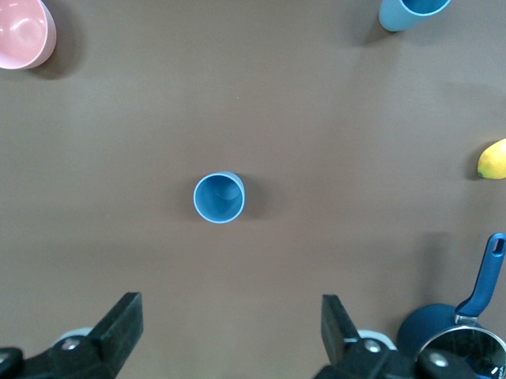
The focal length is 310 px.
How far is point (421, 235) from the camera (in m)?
0.578
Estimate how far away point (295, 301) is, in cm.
61.1
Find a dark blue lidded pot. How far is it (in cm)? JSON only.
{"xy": [458, 340], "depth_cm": 53.5}
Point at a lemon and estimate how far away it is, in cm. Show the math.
Location: (492, 159)
Edge pixels: (491, 145), (491, 178)
Span in the image = 178 - 145 = 33 px
True span ~ 5.7 cm
Depth = focal length * true span / span in the image = 310 * 5.7 / 33 = 53.5 cm
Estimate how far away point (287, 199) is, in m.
0.574
